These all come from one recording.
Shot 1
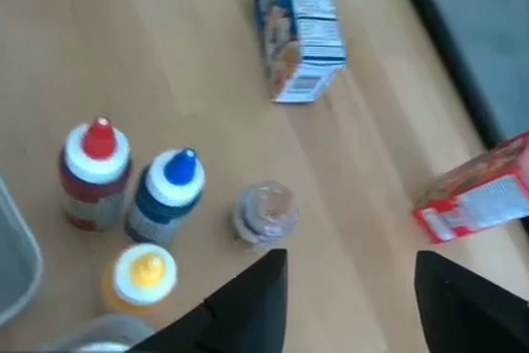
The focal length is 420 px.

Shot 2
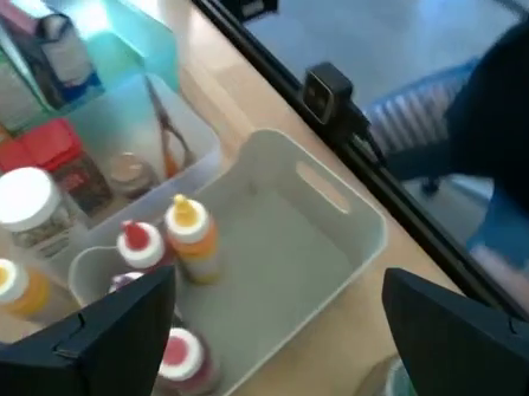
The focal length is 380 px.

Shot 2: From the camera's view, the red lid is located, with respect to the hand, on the left.
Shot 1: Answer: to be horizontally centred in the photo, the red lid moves right.
